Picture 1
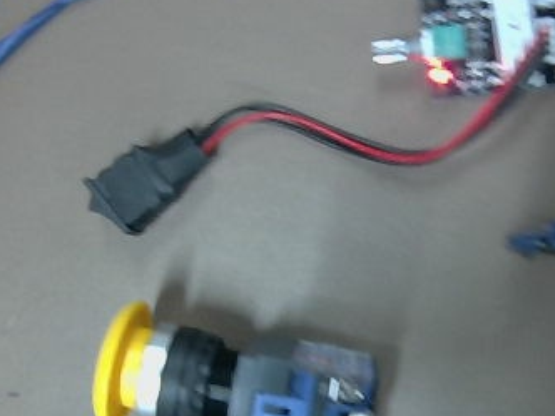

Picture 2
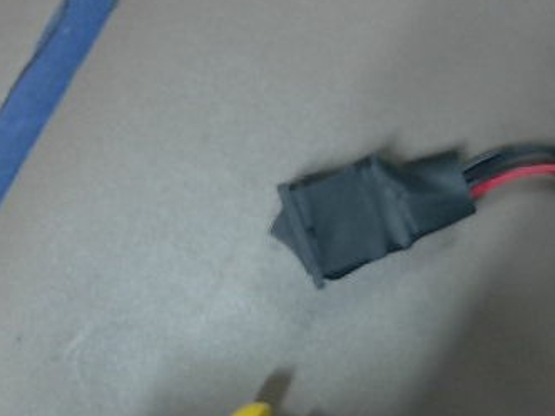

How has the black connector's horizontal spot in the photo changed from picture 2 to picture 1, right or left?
left

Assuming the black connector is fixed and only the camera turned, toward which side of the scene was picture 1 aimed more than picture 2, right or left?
right

